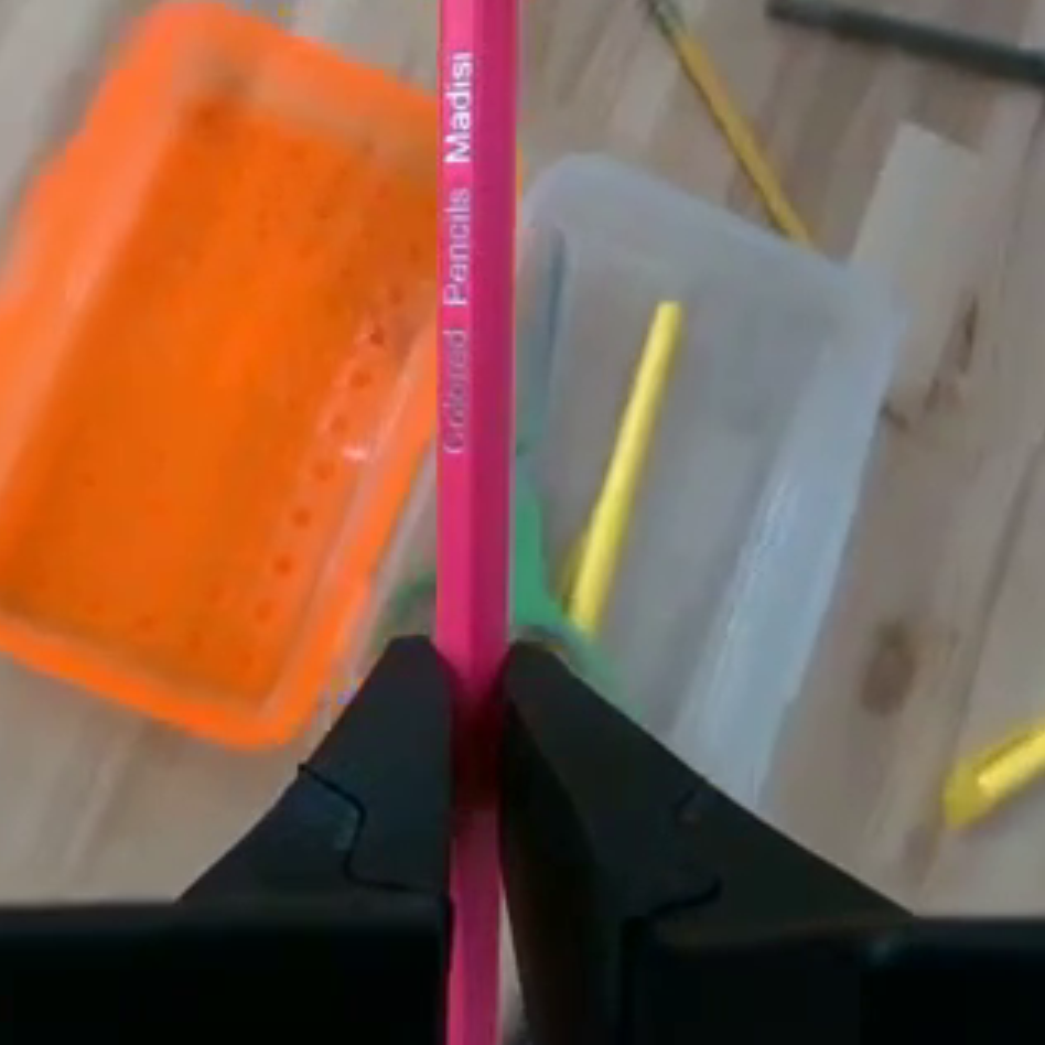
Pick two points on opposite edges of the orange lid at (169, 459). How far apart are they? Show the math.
True span: about 21.7 cm
Endpoints: (82, 681), (329, 53)
Span in pixels = sqrt((329 - 82)^2 + (681 - 53)^2) = 675 px
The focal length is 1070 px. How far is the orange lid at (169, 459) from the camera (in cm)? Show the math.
Distance = focal length * true span / span in pixels = 1070 * 21.7 / 675 = 34.4 cm
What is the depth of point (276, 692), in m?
0.338
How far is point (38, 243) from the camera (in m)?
0.333
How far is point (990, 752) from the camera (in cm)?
36.9
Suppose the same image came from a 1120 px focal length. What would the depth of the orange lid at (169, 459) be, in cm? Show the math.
Distance = focal length * true span / span in pixels = 1120 * 21.7 / 675 = 36.0 cm
